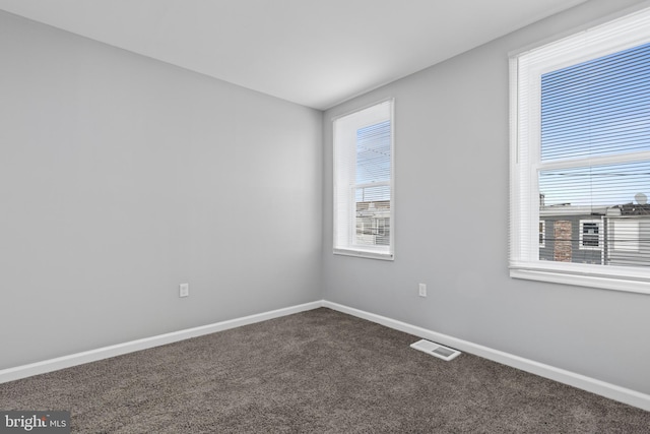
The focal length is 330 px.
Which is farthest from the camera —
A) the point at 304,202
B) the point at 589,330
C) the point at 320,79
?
the point at 304,202

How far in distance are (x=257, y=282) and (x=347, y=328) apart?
1.08 metres

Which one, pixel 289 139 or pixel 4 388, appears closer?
pixel 4 388

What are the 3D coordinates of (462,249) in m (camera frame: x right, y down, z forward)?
(1.16, 0.27, 2.79)

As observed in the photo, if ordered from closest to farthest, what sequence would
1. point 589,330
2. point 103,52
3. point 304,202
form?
1. point 589,330
2. point 103,52
3. point 304,202

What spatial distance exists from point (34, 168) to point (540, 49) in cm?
367

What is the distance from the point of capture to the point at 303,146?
4.02 metres

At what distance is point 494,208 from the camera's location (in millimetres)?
2586

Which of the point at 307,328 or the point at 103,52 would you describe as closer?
the point at 103,52

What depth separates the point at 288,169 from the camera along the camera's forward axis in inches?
153

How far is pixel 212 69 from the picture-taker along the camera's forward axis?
10.2ft

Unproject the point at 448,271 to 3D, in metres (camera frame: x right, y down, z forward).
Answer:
(1.07, 0.48, 2.89)

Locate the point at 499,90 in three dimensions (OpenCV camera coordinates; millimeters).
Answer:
(1335, -965, 2549)

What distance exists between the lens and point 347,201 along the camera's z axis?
13.5 ft

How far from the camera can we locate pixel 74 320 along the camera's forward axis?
8.22 feet

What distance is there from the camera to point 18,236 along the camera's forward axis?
90.5 inches

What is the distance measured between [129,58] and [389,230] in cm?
284

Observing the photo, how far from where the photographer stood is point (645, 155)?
197 centimetres

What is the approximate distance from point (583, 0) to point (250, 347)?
3.47 meters

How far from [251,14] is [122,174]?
1614 millimetres

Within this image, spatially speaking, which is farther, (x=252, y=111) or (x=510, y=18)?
(x=252, y=111)

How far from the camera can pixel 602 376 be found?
2.07 m

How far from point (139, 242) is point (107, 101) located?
1161 millimetres
